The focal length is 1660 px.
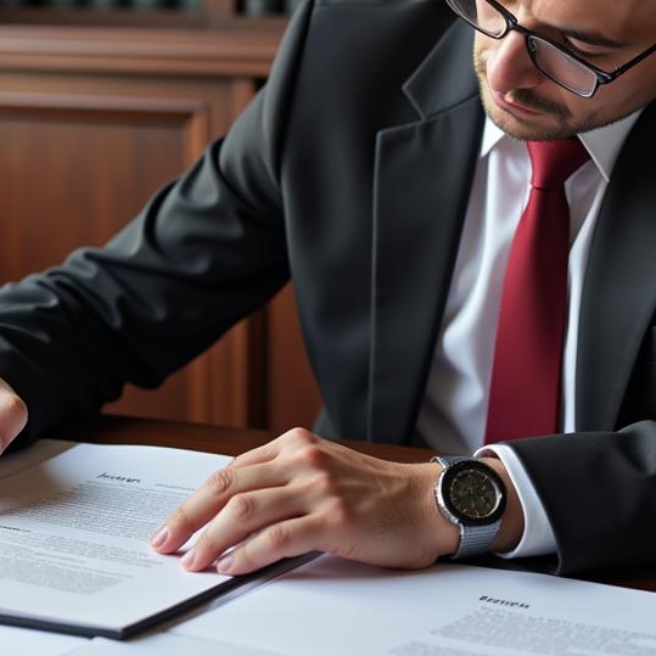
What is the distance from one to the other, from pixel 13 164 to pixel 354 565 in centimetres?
202

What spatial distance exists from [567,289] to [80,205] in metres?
1.49

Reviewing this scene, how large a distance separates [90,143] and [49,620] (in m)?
2.04

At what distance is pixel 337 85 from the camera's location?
6.05 ft

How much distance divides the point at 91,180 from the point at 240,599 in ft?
6.53

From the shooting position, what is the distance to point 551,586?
1.14 m

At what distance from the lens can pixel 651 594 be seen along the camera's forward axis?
3.72 feet

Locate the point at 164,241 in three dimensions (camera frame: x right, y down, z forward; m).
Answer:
(-0.19, -0.10, 1.88)

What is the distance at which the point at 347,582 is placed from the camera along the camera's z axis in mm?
1124

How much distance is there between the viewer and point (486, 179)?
1778 mm

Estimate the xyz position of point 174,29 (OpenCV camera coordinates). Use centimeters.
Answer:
(-27, -53, 295)

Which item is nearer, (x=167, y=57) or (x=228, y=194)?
(x=228, y=194)

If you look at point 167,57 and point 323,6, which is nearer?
point 323,6

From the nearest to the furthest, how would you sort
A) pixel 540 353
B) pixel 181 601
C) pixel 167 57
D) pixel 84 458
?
pixel 181 601 → pixel 84 458 → pixel 540 353 → pixel 167 57

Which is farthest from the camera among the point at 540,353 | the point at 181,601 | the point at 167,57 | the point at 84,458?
the point at 167,57

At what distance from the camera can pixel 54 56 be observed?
114 inches

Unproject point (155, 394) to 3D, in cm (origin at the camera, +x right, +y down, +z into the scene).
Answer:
(-31, 12, 301)

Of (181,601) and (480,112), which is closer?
(181,601)

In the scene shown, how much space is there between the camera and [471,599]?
3.60 ft

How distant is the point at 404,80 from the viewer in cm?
183

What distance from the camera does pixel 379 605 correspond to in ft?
3.53

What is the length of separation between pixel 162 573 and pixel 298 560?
110 millimetres

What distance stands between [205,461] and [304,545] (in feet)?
0.92
